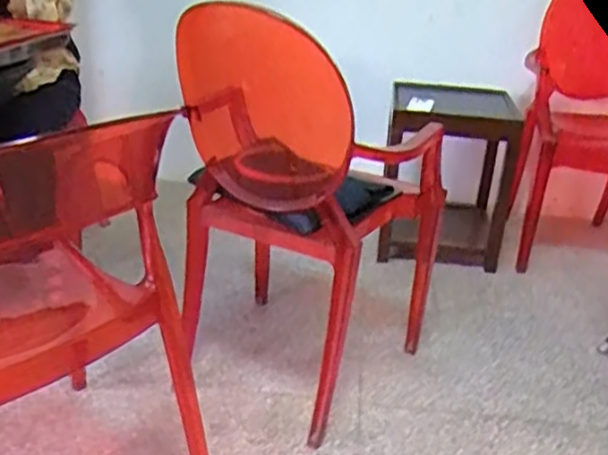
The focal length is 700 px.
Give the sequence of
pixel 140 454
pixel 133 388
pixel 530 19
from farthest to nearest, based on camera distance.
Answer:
pixel 530 19, pixel 133 388, pixel 140 454

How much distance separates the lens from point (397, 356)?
1762 mm

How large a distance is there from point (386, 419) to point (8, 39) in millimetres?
1190

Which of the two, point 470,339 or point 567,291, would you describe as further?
point 567,291

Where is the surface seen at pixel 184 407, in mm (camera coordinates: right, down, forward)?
(-220, 332, 1288)

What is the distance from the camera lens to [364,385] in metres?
1.66

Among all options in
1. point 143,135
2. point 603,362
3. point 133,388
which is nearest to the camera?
point 143,135

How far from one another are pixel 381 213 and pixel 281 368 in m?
0.47

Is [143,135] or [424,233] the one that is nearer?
[143,135]

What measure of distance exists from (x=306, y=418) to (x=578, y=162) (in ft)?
4.55

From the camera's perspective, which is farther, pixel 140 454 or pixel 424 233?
pixel 424 233

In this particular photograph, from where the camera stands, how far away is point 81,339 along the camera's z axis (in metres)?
1.11

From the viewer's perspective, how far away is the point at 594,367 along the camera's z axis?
177.1 centimetres

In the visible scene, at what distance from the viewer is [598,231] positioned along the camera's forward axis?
248.6cm

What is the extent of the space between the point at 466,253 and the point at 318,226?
104.6 cm

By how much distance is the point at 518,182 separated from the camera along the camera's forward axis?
2250mm

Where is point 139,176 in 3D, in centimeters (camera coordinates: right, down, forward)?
(-27.5, -8.4, 116.3)

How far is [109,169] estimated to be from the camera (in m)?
1.28

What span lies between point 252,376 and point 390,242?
0.73m

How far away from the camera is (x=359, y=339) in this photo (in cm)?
180.0

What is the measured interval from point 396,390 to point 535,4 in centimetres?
148.0

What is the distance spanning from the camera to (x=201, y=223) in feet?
4.87

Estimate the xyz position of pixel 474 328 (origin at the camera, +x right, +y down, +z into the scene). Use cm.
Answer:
(46.3, 27.4, 189.3)
